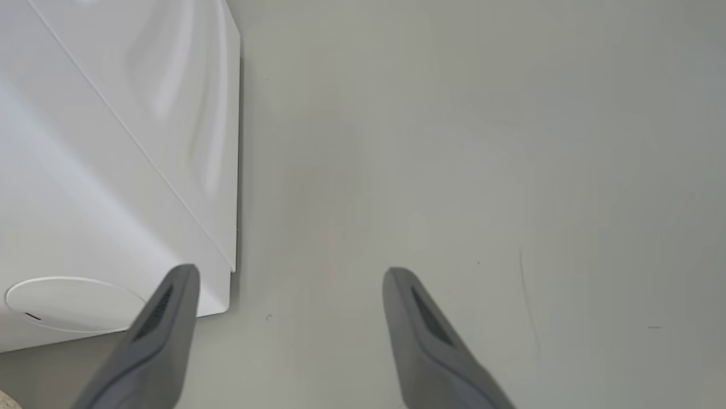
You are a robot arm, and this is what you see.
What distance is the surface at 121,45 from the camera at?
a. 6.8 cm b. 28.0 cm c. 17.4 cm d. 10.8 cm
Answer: b
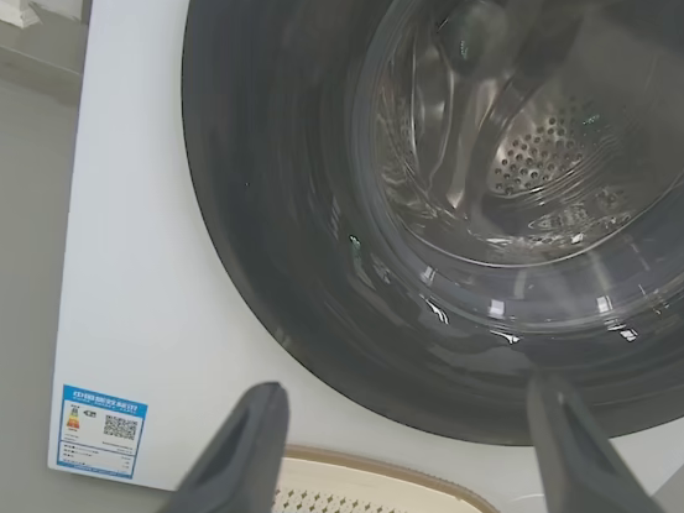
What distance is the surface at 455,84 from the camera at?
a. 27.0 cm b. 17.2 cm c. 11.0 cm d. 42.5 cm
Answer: d
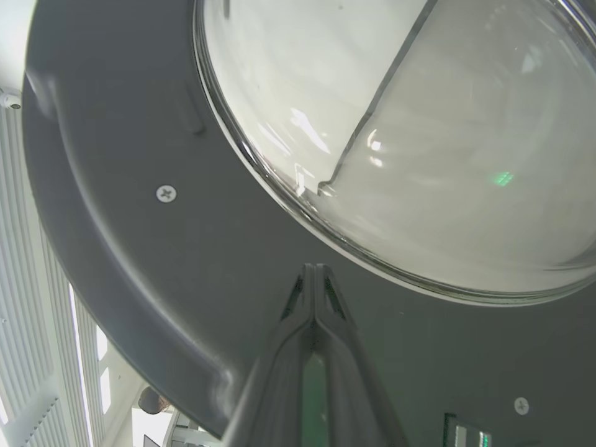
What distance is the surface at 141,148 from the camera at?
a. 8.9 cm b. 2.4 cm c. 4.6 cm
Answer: a
